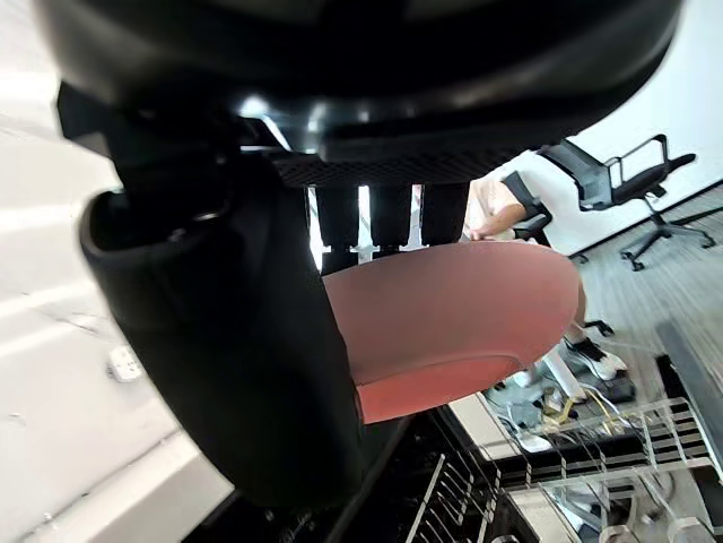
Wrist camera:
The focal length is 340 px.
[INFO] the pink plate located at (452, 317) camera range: 9.3 centimetres
